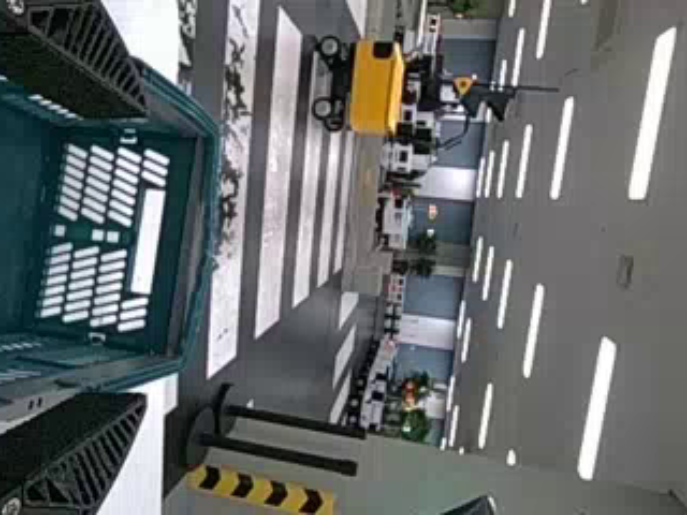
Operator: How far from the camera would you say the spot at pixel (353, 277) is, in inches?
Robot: approx. 269.5 in
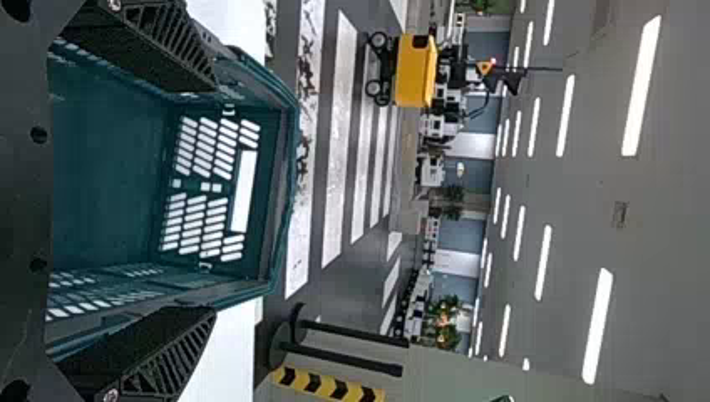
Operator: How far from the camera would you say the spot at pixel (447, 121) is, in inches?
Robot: approx. 372.3 in
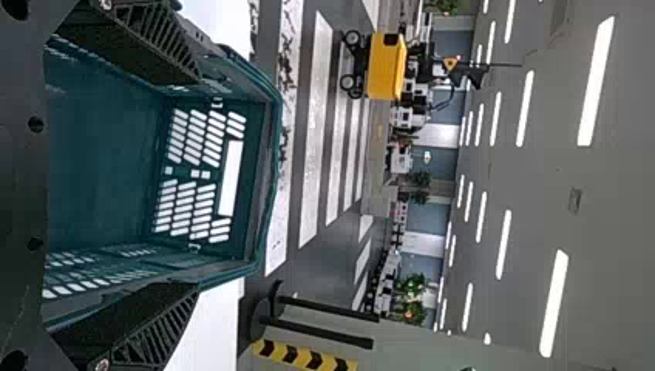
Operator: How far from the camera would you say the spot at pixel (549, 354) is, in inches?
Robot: approx. 142.2 in
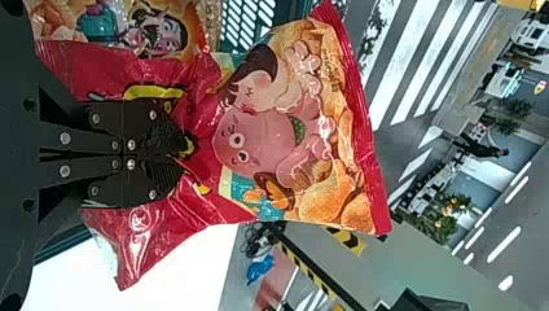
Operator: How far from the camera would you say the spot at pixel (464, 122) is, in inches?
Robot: approx. 218.7 in
